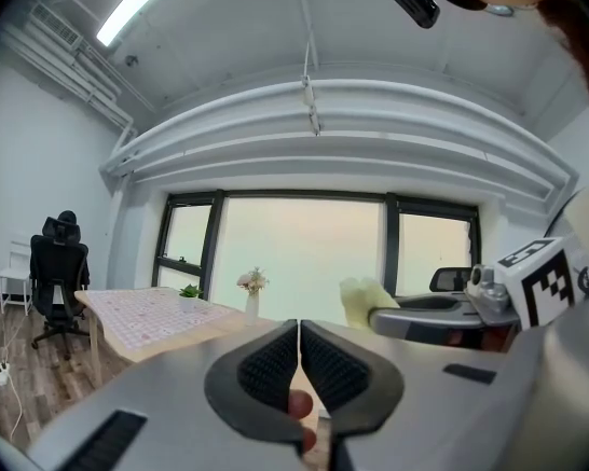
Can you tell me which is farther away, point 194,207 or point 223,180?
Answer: Point 194,207
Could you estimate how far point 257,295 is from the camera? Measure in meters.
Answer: 0.88 metres
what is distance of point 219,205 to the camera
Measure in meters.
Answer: 1.70 metres
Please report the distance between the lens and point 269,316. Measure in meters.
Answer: 1.40 metres
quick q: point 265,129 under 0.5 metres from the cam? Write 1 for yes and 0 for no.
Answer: 0
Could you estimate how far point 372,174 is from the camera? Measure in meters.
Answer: 1.08 metres
